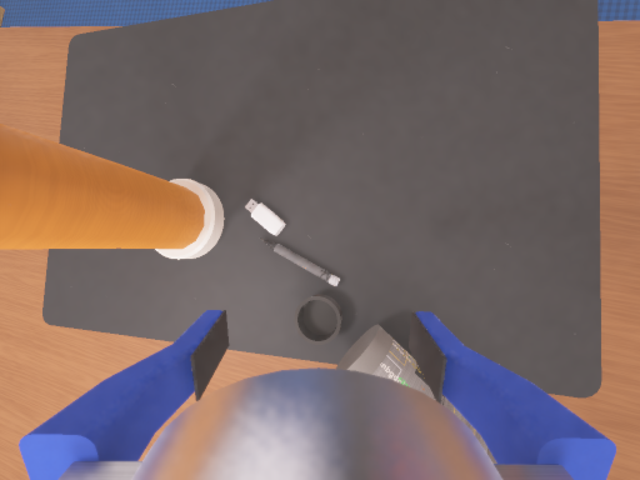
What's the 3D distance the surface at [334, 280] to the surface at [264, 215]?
approx. 3.9 in
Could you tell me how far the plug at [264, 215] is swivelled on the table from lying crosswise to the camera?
approx. 39 deg
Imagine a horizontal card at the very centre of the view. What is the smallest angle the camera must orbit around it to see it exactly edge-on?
approx. 77 deg
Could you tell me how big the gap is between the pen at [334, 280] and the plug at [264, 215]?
approx. 0.3 in
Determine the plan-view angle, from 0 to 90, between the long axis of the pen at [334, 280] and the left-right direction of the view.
approx. 29 deg
